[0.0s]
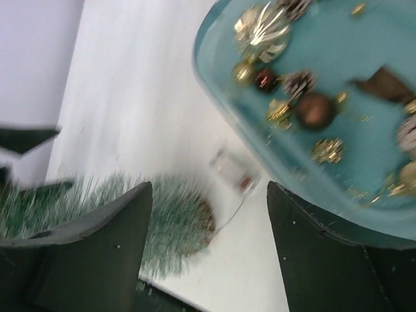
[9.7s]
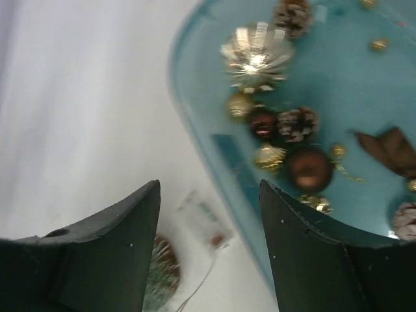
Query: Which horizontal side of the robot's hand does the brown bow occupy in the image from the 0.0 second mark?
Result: right
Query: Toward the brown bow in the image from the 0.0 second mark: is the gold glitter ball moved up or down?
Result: up
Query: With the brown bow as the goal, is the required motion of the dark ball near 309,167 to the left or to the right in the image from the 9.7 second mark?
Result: right
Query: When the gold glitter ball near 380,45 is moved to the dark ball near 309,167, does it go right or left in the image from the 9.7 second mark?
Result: left
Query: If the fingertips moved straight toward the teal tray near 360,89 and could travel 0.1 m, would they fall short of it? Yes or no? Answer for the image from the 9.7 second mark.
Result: yes
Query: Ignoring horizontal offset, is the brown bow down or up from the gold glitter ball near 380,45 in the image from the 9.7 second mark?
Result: down
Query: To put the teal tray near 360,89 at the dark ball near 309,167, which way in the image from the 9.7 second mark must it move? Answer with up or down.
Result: down
